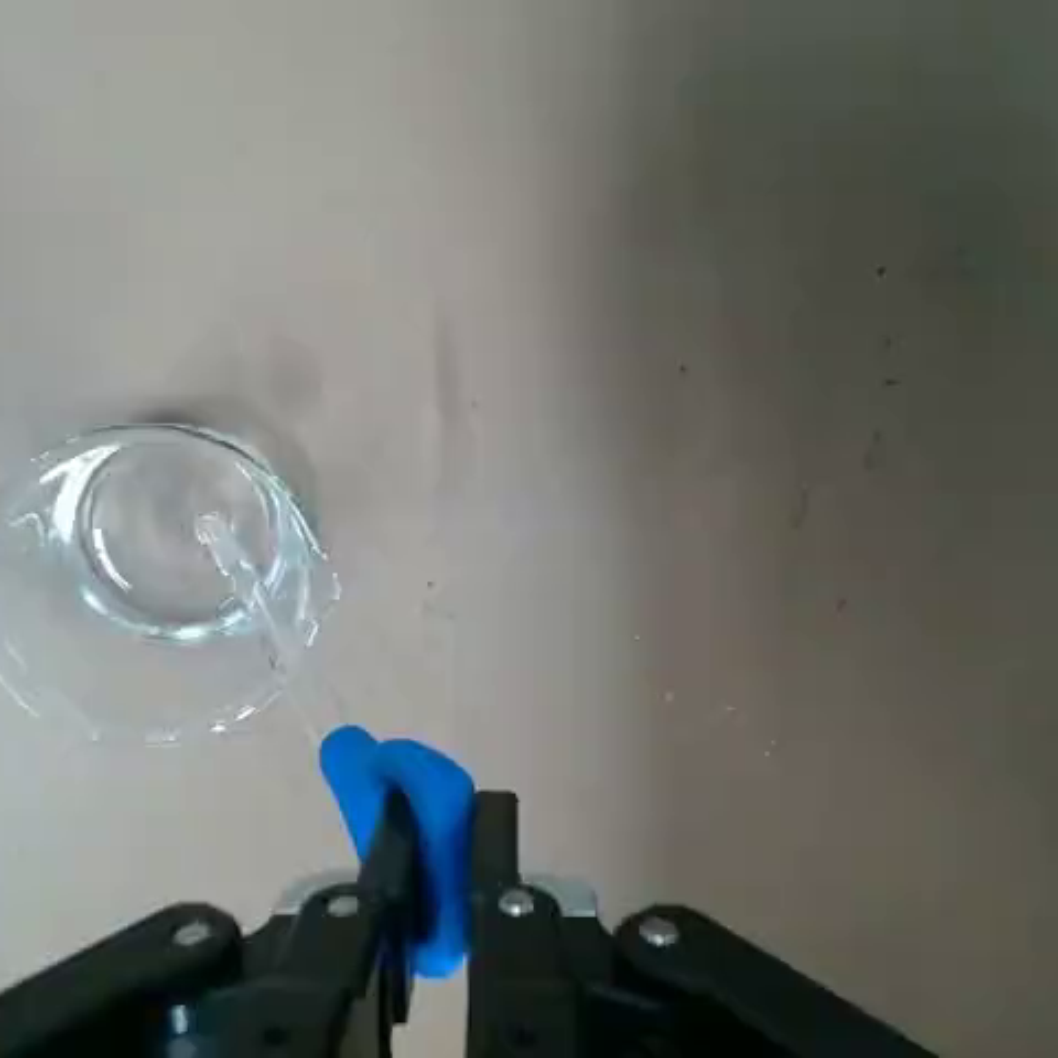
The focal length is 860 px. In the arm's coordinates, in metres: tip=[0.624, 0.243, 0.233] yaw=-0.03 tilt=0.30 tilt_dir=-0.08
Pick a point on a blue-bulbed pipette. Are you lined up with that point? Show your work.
Blue-bulbed pipette: pixel (391, 776)
Where the gripper would land: (330, 594)
Error right in the image: about -0.011 m (measured in the arm's xy plane; from this camera angle, the point appears right of the landing spot)
Error up in the image: about 0.013 m (measured in the arm's xy plane; from this camera angle, the point appears below the landing spot)
Image right, in the arm's axes = (cos(yaw), sin(yaw)) = (cos(-0.03), sin(-0.03)) = (1.000, -0.030)
Image up, in the arm's axes = (-sin(yaw), cos(yaw)) = (0.030, 1.000)
Move = error right * image right + error up * image up = -0.011 * (1.000, -0.030) + 0.013 * (0.030, 1.000) = (-0.011, 0.013) m
New position = tip + move = (0.624, 0.243) + (-0.011, 0.013) = (0.613, 0.256) m
Length of the move = sqrt((-0.011)^2 + 0.013^2) = 0.017 m
Lined up (within 0.02 m)? 0.017 < 0.02, so yes
